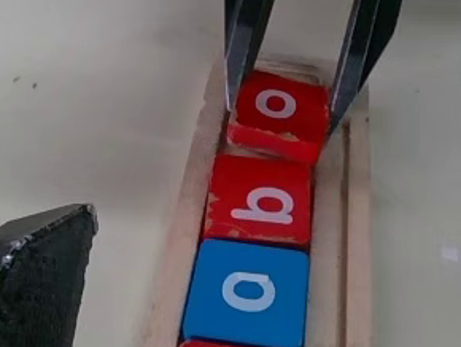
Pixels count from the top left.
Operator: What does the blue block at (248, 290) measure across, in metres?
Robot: 0.031 m.
